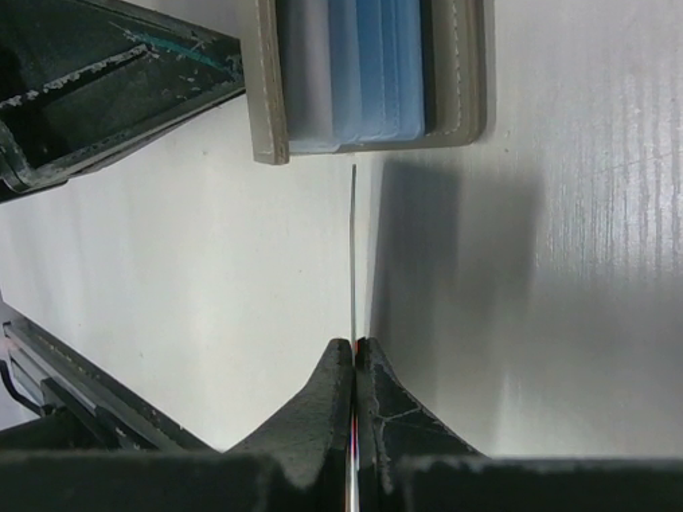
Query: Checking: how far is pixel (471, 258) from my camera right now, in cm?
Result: around 15.0 cm
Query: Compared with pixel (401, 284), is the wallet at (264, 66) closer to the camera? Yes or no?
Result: yes
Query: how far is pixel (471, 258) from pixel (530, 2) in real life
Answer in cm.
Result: around 6.1 cm
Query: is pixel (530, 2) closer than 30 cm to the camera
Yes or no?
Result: yes
